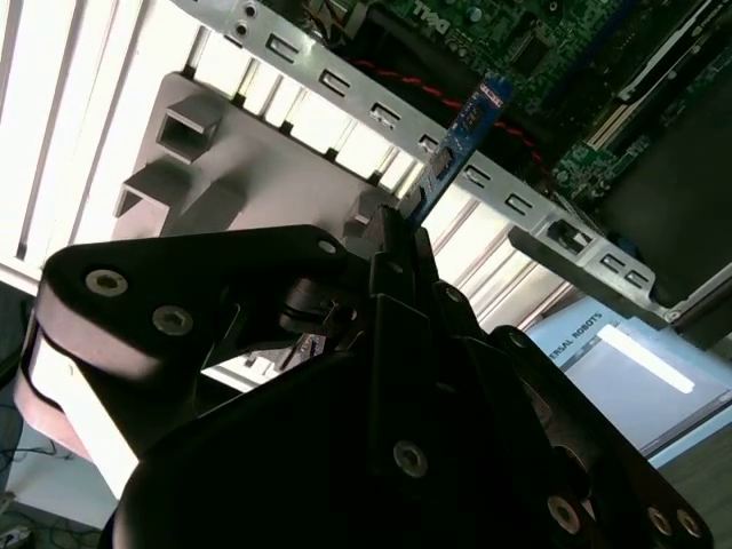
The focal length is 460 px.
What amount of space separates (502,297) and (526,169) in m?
0.23

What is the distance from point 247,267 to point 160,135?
26.3 centimetres

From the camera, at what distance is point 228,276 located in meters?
0.09

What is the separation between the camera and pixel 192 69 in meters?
0.33

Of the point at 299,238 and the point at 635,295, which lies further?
the point at 635,295

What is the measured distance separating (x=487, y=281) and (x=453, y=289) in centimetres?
28.8

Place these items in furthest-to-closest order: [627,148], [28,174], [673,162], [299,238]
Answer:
[28,174] → [627,148] → [673,162] → [299,238]

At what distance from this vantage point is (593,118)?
25.1 centimetres

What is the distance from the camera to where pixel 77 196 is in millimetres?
386

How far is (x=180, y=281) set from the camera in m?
0.08

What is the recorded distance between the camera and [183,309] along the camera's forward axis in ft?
0.26

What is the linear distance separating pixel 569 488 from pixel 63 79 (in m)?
0.41

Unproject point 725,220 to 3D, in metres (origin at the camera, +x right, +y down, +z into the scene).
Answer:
(0.200, -0.028, 0.248)

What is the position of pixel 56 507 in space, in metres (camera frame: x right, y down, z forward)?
(-1.331, 1.022, 1.935)

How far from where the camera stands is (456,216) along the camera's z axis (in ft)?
1.23

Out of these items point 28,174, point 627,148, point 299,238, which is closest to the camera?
point 299,238

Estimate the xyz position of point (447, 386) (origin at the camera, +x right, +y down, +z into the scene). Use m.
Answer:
(0.018, 0.025, 0.099)

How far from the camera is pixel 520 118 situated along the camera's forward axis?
7.26 inches

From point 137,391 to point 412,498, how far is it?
46mm

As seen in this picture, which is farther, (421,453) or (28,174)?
(28,174)

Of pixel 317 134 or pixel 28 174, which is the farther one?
pixel 28 174

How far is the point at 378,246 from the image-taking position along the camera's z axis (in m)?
0.14

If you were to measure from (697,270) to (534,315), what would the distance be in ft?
0.61
